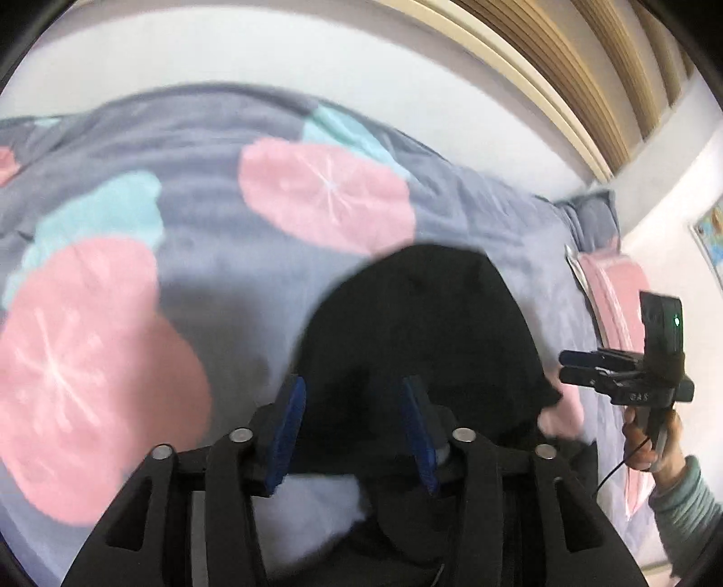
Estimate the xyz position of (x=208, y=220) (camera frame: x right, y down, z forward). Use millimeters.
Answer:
(-132, -79, 216)

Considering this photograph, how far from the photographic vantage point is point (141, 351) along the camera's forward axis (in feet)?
0.485

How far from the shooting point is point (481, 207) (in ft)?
1.435

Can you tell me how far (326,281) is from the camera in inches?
9.60

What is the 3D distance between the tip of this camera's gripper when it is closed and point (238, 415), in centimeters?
9.0

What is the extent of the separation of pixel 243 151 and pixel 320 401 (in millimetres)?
277

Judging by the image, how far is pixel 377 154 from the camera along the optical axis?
0.367 meters

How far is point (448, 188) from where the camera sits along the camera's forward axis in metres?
0.407

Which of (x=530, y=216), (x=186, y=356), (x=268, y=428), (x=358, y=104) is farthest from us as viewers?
(x=530, y=216)

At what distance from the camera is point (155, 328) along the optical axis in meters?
0.160

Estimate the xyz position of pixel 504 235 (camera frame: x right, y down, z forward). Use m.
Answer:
(0.270, -0.133, 0.446)

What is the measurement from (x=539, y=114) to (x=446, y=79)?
9.17 inches

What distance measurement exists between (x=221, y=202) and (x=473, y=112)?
1.502ft

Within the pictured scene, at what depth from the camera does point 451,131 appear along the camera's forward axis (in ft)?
1.392

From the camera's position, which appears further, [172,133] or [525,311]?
[525,311]

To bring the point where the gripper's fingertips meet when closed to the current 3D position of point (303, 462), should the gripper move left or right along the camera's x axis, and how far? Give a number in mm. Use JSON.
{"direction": "left", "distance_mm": 35}

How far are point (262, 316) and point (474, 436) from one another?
0.171 metres

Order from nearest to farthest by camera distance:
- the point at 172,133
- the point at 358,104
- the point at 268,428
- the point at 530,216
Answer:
the point at 268,428
the point at 172,133
the point at 358,104
the point at 530,216

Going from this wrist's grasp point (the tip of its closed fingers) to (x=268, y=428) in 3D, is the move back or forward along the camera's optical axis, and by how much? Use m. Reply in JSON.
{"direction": "back", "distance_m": 0.049}

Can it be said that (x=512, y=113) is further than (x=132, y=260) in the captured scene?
Yes

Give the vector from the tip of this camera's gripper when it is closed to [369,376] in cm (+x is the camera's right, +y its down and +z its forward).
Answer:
(1.0, 1.6, 7.5)

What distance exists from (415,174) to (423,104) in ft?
0.470

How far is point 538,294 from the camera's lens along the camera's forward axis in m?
0.439

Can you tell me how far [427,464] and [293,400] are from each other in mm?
54

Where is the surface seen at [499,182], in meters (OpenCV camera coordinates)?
(0.322, -0.284, 0.519)

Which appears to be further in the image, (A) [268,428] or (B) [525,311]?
(B) [525,311]

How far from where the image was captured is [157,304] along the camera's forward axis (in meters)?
0.167
